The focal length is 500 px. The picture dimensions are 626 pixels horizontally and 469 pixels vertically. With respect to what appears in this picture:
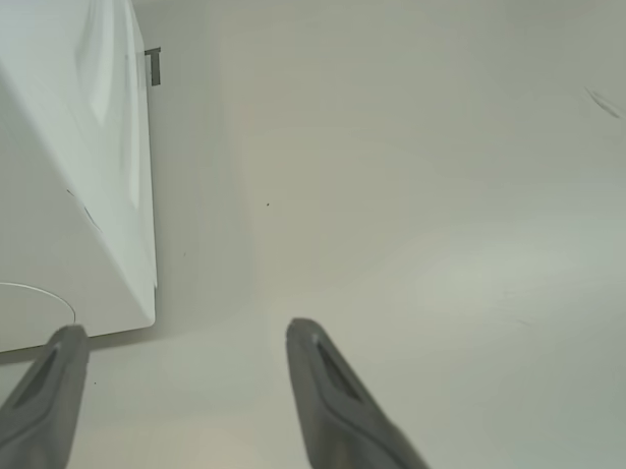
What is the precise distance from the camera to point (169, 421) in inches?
14.60

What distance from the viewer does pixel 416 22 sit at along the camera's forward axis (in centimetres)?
65.0

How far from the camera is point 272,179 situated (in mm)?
516

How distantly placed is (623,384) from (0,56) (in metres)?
0.434

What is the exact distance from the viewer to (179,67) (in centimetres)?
62.8

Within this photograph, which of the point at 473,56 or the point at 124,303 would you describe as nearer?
the point at 124,303

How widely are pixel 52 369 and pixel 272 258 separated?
381mm

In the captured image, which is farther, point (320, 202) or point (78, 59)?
point (320, 202)

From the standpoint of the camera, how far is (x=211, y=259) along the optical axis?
45.9 cm

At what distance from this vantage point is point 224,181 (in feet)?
1.694

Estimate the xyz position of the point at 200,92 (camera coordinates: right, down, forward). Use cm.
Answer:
(-13.4, -17.0, 59.8)

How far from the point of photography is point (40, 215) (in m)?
0.255

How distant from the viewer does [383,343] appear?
1.355ft

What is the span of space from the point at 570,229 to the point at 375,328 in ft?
0.603

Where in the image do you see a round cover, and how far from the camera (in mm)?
[2, 314], 328 mm

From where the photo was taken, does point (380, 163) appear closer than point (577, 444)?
No

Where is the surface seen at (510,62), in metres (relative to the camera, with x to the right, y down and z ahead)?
(0.198, -0.178, 0.600)

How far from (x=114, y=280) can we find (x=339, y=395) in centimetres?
27.1
